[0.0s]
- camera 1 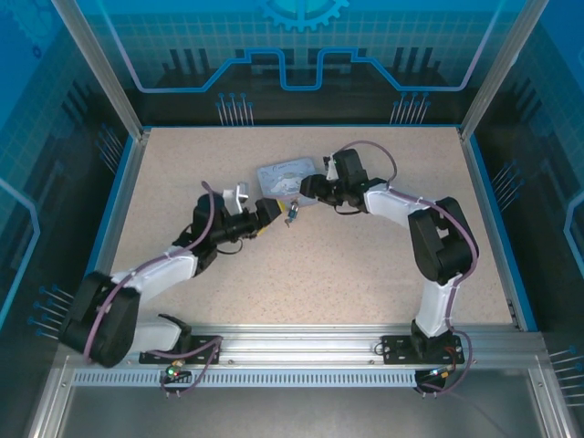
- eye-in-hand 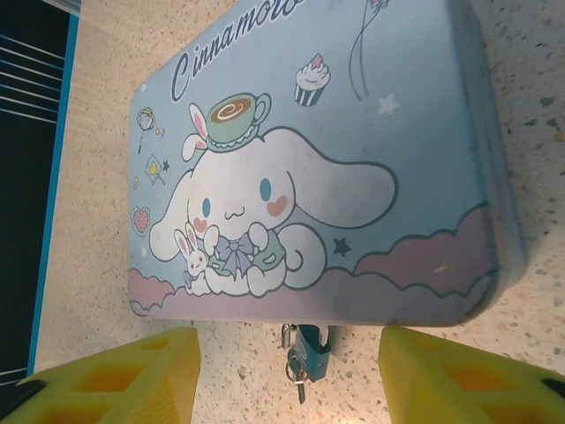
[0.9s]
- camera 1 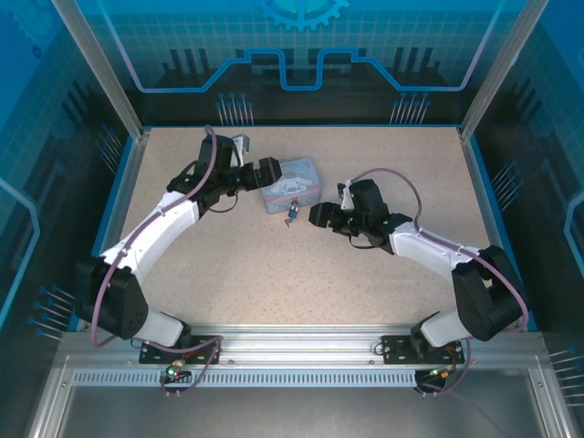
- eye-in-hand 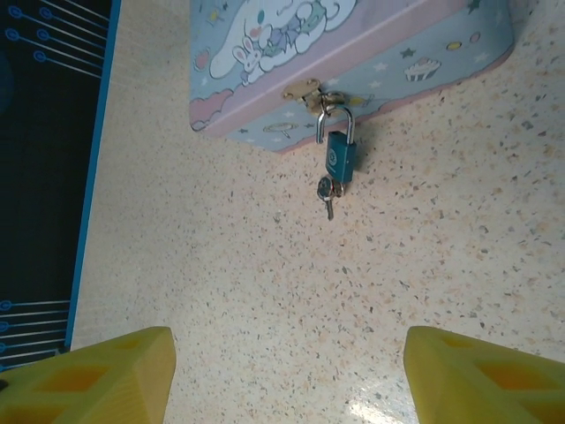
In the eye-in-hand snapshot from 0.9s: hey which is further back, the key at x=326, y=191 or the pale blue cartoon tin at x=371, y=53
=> the key
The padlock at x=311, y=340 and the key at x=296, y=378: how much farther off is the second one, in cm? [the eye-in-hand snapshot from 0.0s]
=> 3 centimeters
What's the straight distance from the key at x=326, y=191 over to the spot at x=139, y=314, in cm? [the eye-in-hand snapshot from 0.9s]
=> 31 centimeters
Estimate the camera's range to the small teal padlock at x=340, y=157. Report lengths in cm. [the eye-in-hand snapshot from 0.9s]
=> 21 centimeters
